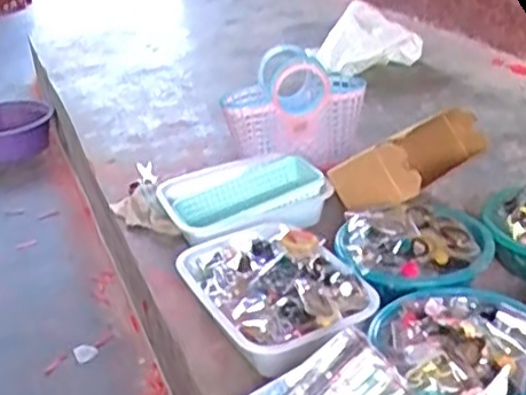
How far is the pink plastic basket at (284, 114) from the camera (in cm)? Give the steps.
Edges: (219, 102), (363, 102)
True size ≈ 26.9 cm
Size in pixels = 363 - 219 = 144 px
Focal length ≈ 730 px
Distance = focal length · true size / size in pixels = 730 · 26.9 / 144 = 136.4 cm
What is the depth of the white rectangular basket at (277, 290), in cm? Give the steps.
Edges: (194, 245), (294, 366)
True size ≈ 22.1 cm
Size in pixels = √((294 - 194)² + (366 - 245)²) = 157 px
Distance = focal length · true size / size in pixels = 730 · 22.1 / 157 = 102.8 cm
